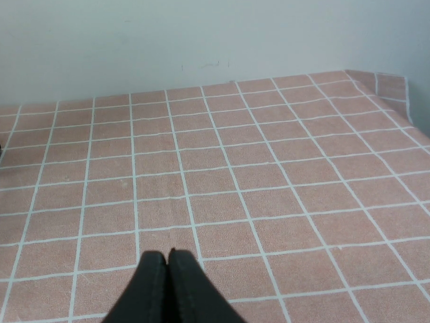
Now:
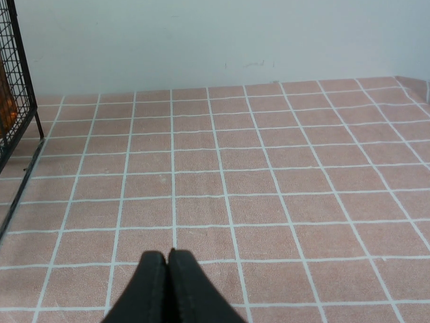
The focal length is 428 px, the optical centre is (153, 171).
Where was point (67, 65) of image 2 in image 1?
[22, 74]
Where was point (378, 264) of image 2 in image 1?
[335, 254]
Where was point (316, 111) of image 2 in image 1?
[271, 107]
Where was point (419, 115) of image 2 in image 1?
[368, 106]
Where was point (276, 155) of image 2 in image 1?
[234, 152]
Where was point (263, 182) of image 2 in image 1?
[222, 180]
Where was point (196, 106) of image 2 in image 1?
[155, 109]
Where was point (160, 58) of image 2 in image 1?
[117, 63]
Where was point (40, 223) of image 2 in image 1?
[0, 237]
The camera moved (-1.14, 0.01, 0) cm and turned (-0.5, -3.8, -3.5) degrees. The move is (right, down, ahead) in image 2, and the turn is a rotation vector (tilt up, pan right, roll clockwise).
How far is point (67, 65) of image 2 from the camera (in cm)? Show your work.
Same point in image 1: (22, 74)
Lens distortion: small
With the camera's turn undone = (22, 74) rotated by (0.5, 3.8, 3.5) degrees = (58, 65)
Parallax in x = 58 - 67 = -9 px, too small to triangulate
Depth ~ 57.8 cm
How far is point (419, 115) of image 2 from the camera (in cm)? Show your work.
Same point in image 1: (368, 106)
Lens distortion: small
With the camera's turn undone = (368, 106) rotated by (0.5, 3.8, 3.5) degrees = (409, 114)
Parallax in x = 409 - 419 = -10 px
Pixels from centre = 409 - 153 = 256 px
Depth = (focal length * move right - pixels from centre * move ahead) / parallax = (428 * (-1.14) - 256 * 0) / (-10) = (-487.92 - 0) / (-10) = -487.92 / (-10) = 48.8 cm
